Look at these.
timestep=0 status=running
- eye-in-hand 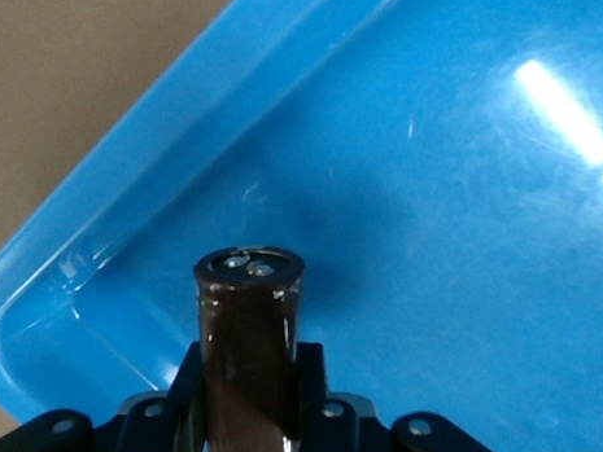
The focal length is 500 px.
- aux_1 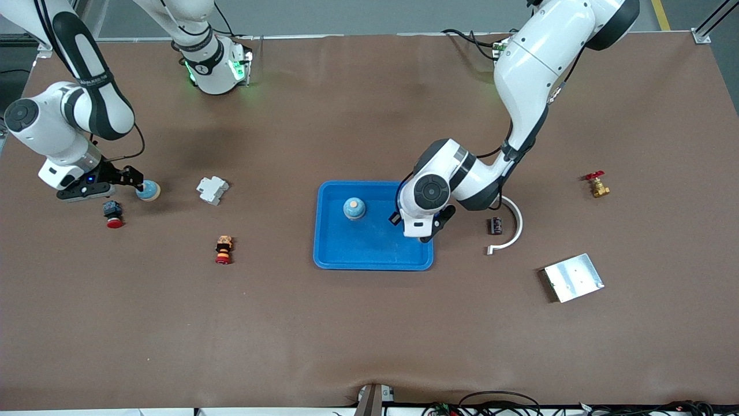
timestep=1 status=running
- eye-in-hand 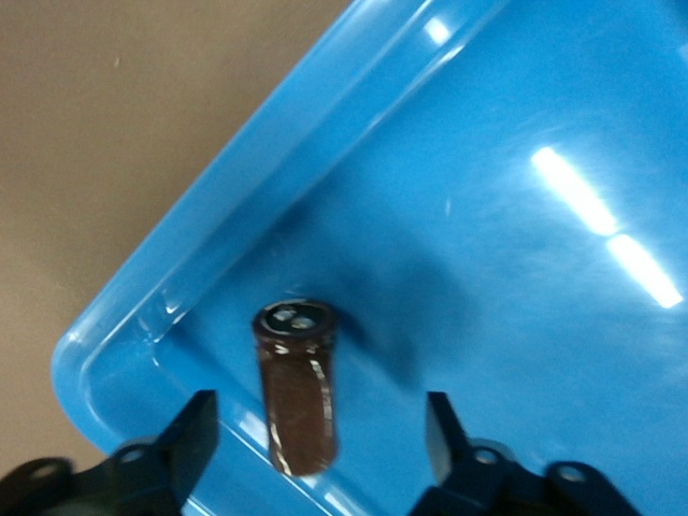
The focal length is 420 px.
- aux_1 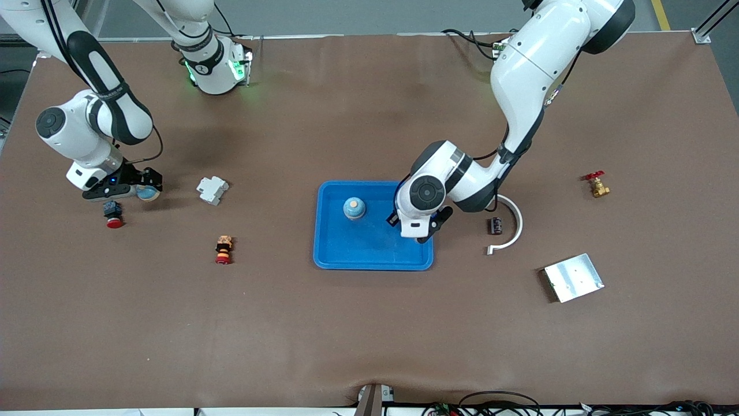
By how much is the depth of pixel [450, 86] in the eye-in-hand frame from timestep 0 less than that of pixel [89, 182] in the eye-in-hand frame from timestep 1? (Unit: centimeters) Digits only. 2.4
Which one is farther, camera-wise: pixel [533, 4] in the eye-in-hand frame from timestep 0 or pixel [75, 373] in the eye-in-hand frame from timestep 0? pixel [75, 373] in the eye-in-hand frame from timestep 0
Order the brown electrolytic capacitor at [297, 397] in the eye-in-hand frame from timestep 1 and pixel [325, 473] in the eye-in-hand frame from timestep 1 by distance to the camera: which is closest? brown electrolytic capacitor at [297, 397] in the eye-in-hand frame from timestep 1
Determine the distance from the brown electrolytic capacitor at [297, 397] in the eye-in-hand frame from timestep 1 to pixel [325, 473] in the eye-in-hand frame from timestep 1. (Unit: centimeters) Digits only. 6.5
